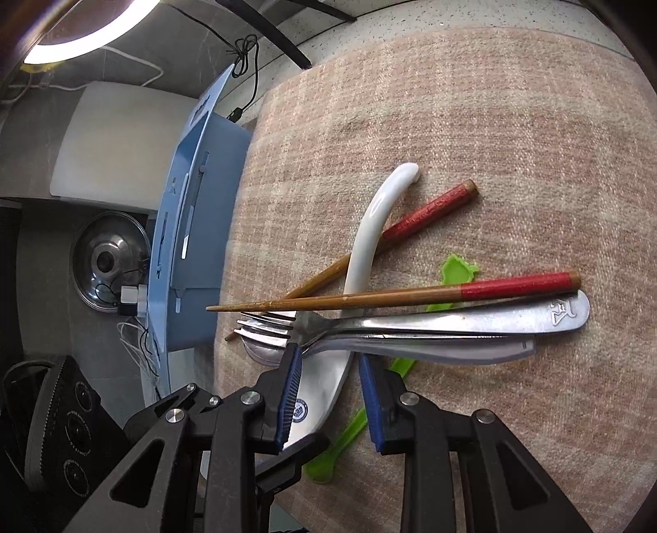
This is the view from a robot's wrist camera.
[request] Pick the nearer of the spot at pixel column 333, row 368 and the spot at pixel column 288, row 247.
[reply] The spot at pixel column 333, row 368
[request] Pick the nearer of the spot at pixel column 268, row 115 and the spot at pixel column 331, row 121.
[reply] The spot at pixel column 331, row 121
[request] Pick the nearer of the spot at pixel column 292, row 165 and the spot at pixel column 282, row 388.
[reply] The spot at pixel column 282, row 388
